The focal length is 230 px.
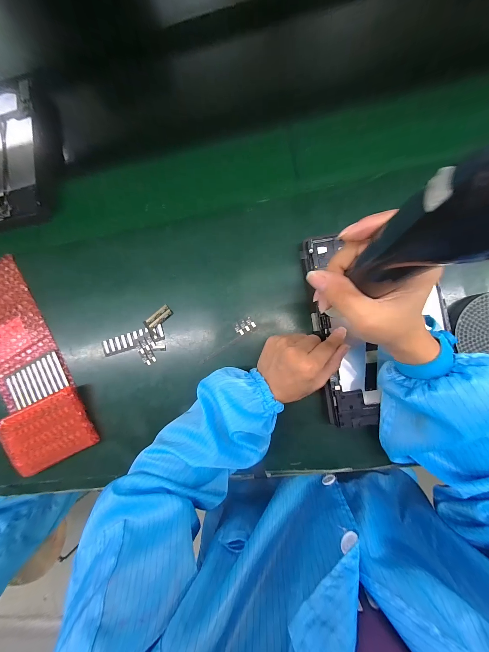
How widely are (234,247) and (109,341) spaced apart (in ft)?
0.77

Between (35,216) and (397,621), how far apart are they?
62.5 centimetres

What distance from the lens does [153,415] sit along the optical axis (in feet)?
1.10

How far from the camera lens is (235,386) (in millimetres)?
270

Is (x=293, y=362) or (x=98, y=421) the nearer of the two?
(x=293, y=362)

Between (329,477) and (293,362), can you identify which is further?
(329,477)

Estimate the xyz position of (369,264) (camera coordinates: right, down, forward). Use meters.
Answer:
(0.084, -0.042, 0.155)

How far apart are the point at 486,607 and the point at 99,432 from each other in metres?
0.45

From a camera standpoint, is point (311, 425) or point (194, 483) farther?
point (311, 425)

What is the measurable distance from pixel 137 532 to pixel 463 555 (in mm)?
311

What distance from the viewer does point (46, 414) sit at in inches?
13.13

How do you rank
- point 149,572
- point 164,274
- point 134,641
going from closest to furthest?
point 134,641, point 149,572, point 164,274

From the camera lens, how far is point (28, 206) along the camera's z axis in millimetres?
373

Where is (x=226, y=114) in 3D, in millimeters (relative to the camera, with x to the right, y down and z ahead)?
(-51, -590, 642)

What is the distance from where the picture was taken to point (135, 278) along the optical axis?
1.174 ft

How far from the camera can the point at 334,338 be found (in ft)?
0.91

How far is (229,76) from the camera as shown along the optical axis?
1.907 feet

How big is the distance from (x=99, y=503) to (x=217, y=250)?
332 mm

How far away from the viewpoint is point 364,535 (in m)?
0.22

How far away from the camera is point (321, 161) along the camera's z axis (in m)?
0.34

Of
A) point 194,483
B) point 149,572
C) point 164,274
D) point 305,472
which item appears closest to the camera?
point 149,572

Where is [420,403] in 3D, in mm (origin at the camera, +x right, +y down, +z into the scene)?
(153, 67, 200)

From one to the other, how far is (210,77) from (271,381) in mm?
754
